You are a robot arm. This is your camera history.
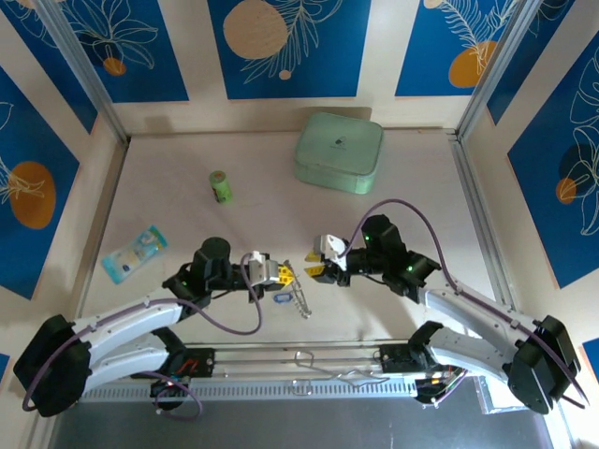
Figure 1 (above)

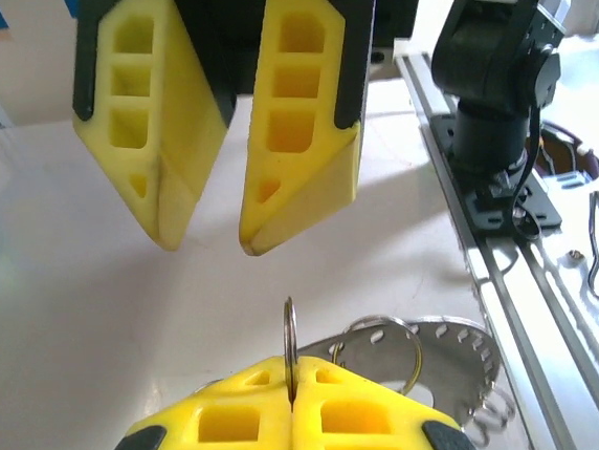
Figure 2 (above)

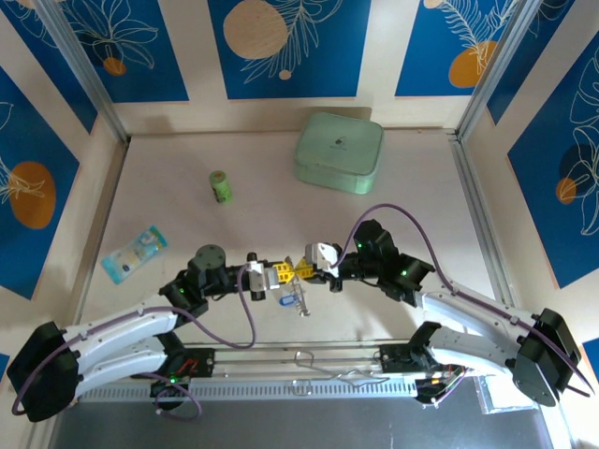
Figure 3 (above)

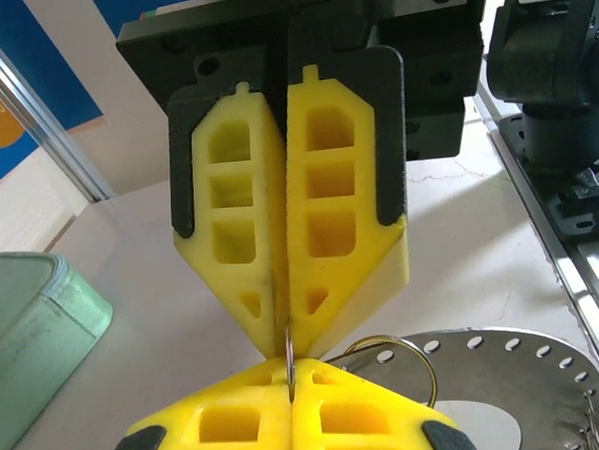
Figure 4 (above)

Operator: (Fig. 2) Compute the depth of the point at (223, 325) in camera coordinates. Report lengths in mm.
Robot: 311
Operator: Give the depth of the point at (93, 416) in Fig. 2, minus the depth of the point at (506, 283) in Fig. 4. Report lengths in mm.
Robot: -46
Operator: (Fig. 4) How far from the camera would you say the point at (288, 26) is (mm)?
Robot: 104
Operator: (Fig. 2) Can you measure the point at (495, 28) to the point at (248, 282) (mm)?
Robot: 269
